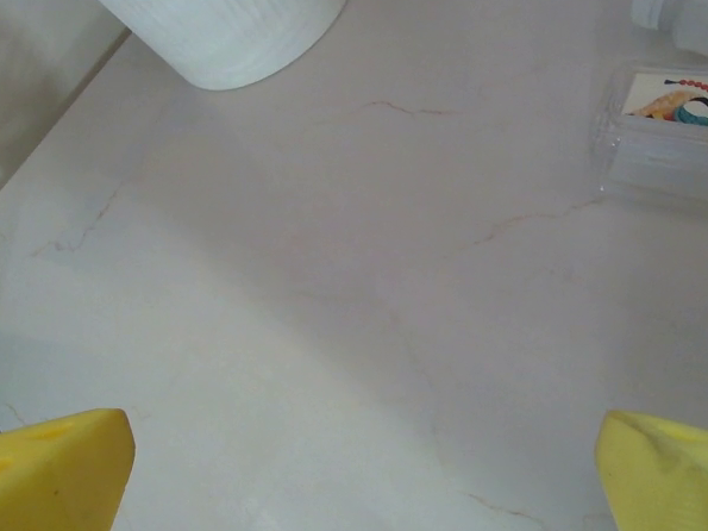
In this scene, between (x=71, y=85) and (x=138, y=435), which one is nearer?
(x=138, y=435)

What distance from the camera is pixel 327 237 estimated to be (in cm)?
34.3

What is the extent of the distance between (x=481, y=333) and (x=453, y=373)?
0.03 m

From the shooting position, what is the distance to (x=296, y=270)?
34.2 centimetres

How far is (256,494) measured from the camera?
11.28 inches

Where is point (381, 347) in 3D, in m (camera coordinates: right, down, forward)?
(0.017, 0.051, 0.293)

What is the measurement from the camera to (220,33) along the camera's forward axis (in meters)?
0.40

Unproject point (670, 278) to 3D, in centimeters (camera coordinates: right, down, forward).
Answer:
(16.8, 0.7, 24.4)

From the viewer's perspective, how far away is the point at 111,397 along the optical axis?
1.199 feet

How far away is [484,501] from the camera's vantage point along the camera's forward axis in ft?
0.78

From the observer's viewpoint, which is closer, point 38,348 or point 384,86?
point 384,86

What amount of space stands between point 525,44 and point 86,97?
51.9 centimetres

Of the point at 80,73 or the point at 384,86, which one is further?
the point at 80,73

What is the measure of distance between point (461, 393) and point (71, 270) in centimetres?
38.7

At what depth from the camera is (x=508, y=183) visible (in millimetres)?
303

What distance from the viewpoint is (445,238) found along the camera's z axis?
12.02 inches

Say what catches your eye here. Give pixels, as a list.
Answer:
- clear box [676,137]
- clear bottle [705,18]

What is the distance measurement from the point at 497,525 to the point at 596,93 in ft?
0.88
